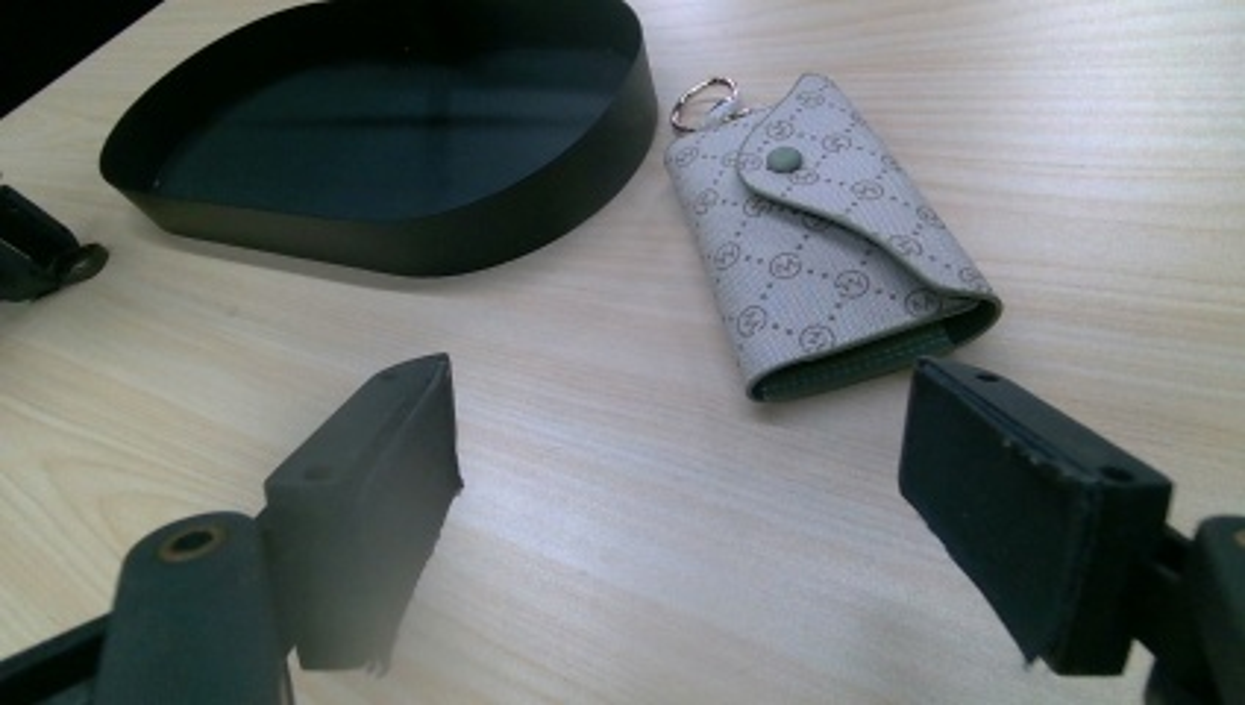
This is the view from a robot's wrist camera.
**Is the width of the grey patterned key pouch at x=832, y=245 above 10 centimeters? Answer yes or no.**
No

